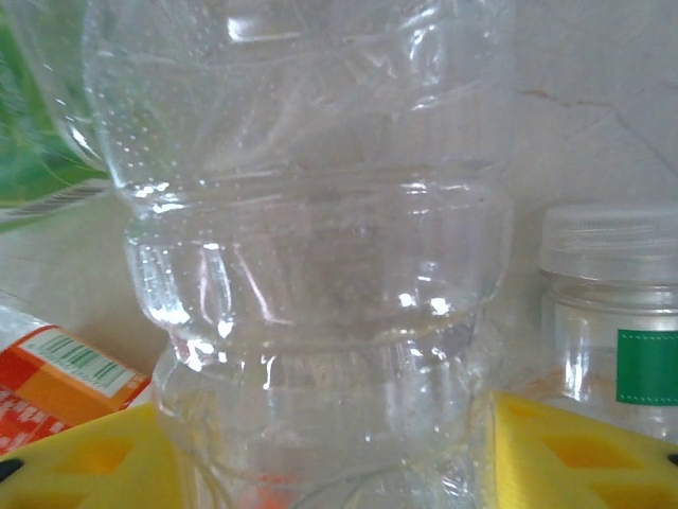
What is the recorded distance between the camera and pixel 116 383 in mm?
137

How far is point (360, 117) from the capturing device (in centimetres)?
14.2

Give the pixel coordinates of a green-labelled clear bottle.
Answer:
(36, 139)

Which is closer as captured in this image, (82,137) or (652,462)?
(652,462)

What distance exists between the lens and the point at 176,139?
150 millimetres

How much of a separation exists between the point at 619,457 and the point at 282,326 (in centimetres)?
11.1

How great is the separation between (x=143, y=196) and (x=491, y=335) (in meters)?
0.136

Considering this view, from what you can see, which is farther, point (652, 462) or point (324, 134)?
point (324, 134)

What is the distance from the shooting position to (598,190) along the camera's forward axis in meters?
0.137

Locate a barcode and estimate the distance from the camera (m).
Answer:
(78, 358), 0.137 m

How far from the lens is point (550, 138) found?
0.136 meters

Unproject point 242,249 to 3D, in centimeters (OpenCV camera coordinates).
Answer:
(-3.4, -0.2, 15.2)

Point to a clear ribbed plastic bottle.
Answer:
(318, 265)

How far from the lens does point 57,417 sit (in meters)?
0.122

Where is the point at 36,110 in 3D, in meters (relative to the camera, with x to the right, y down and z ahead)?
(-0.069, -0.034, 0.096)

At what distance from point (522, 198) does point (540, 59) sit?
0.045m

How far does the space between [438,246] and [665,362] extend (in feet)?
0.230

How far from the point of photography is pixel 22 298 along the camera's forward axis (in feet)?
0.543

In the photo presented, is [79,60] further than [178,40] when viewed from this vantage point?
No

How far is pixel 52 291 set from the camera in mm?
164
